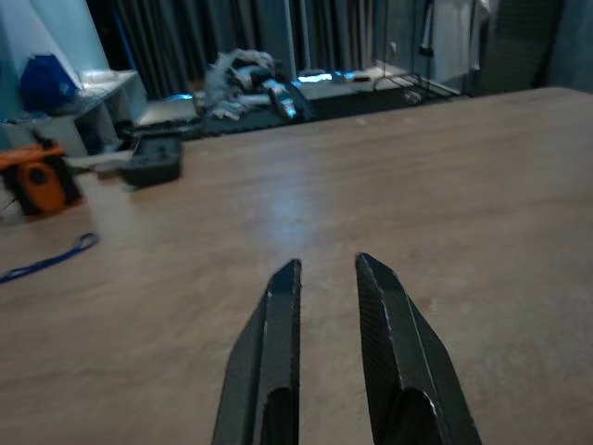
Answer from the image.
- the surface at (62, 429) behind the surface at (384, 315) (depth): 14.3 centimeters.
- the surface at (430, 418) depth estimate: 6.2 centimeters.
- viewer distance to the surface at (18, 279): 36.8 centimeters.
